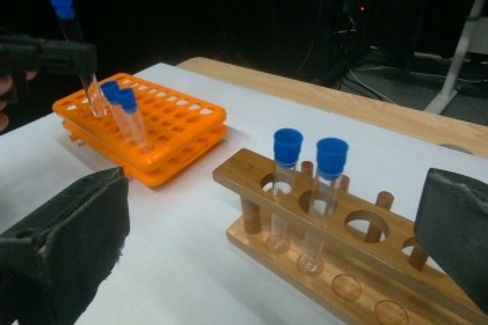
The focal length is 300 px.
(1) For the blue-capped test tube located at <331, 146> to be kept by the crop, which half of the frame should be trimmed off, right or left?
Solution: left
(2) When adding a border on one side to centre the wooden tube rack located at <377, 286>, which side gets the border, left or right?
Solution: right
